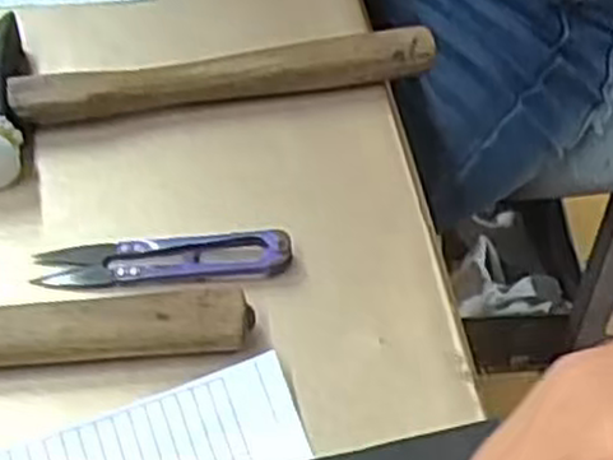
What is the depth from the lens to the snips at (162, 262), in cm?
39.3
